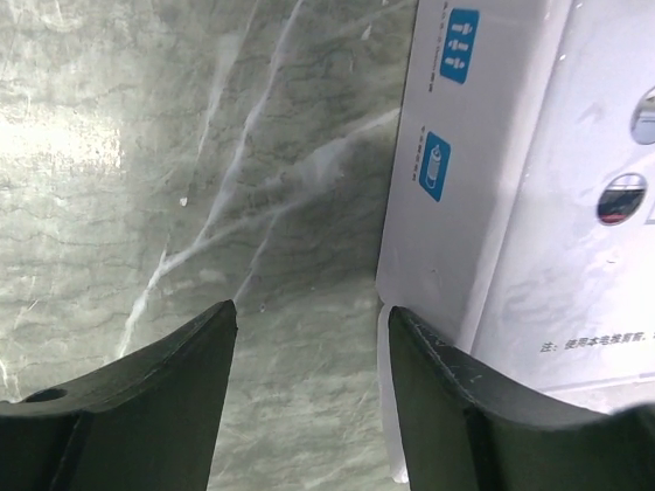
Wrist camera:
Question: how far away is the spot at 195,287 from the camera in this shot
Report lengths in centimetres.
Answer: 16.1 cm

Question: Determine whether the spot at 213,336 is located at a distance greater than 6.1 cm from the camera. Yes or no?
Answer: yes

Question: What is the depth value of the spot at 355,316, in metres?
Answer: 0.185 m

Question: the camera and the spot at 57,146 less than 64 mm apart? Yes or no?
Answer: no

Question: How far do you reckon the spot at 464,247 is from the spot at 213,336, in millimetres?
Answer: 69 mm

